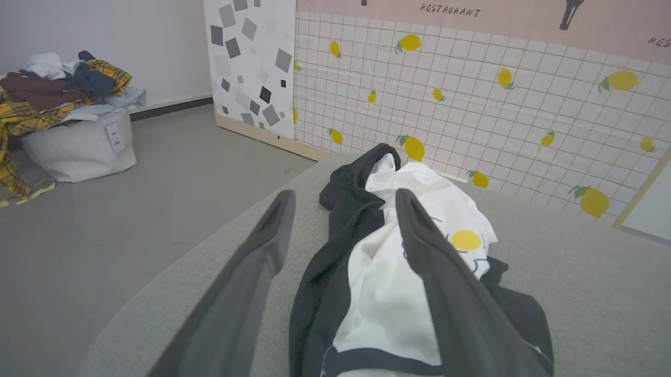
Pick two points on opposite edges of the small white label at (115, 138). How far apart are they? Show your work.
Real size: about 11.2 cm
Opposite edges: (110, 124), (119, 150)
Size in the image = sqrt((119 - 110)^2 + (150 - 124)^2) = 28 px
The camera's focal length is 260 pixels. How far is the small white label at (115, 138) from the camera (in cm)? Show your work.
Distance = focal length * real size / size in the image = 260 * 11.2 / 28 = 104.0 cm
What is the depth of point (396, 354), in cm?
18.8
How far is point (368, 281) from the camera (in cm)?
21.1
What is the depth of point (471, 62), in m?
0.808
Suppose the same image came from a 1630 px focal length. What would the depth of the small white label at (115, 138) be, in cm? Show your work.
Distance = focal length * real size / size in the image = 1630 * 11.2 / 28 = 652.0 cm
